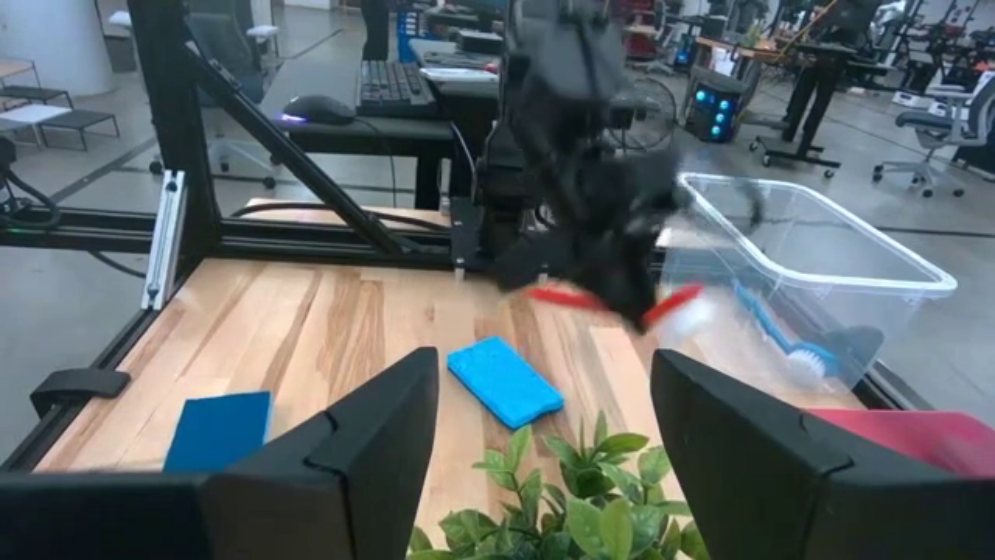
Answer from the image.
How far should the hand move laterally to line up with the blue sponge @ x=492, y=371?

1.7 centimeters to the left to line up with the blue sponge @ x=492, y=371.

How far is the plant from my fingertips?

I estimate 10.9 centimeters.

I need the approach-axis distance from the fingertips to the blue sponge @ x=492, y=371.

It's 32.6 centimeters.

Vertically, in the gripper's view, how far is the blue sponge @ x=492, y=371 from the jaws' center line?

Target offset 19.5 centimeters down.

